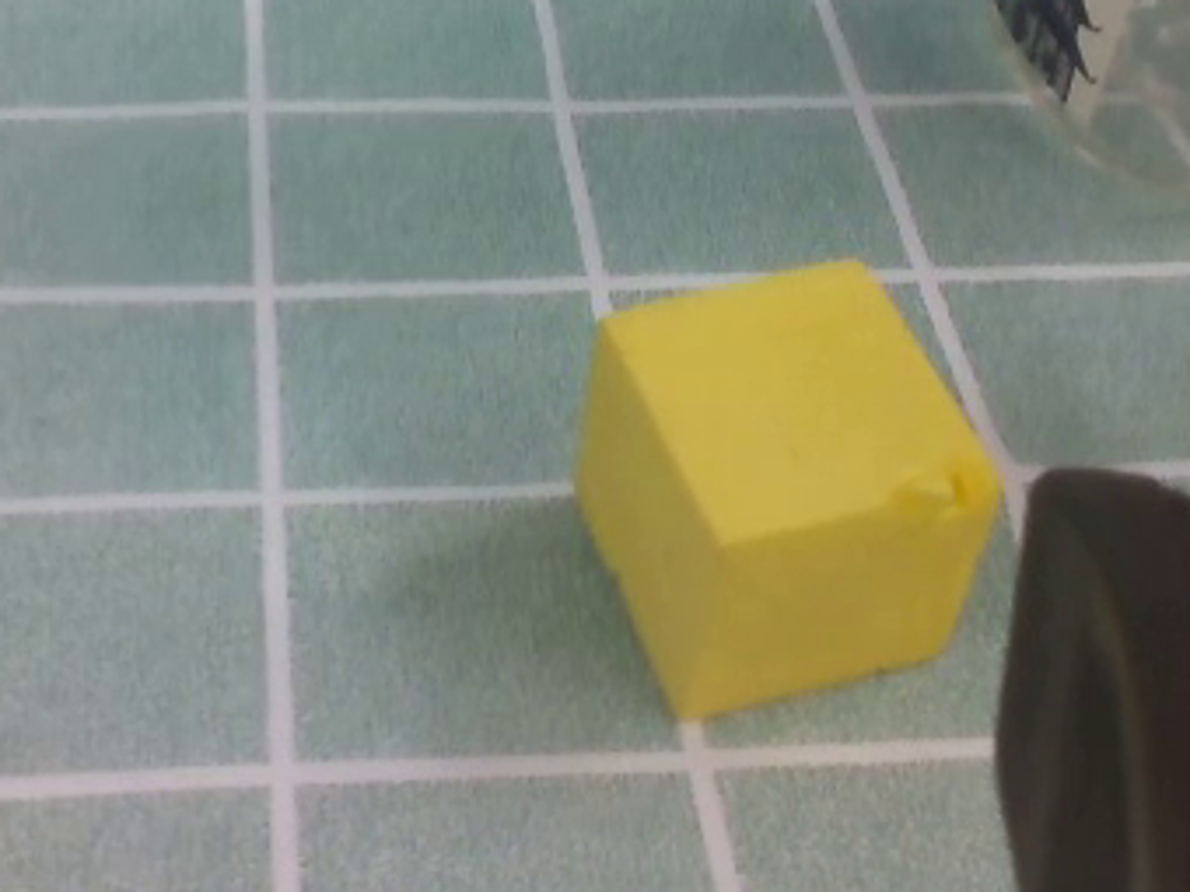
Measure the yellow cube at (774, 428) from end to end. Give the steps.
True size ≈ 4.8 cm
Opposite edges: (738, 283), (838, 684)
Size in pixels = √((838 − 738)² + (684 − 283)²) = 413 px
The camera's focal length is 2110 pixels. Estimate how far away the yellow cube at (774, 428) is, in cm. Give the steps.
Distance = focal length × true size / size in pixels = 2110 × 4.8 / 413 = 24.5 cm
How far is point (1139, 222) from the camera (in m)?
0.314
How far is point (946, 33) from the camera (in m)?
0.347
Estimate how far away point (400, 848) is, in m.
0.234
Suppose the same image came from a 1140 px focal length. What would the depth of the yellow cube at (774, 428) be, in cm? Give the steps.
Distance = focal length × true size / size in pixels = 1140 × 4.8 / 413 = 13.2 cm
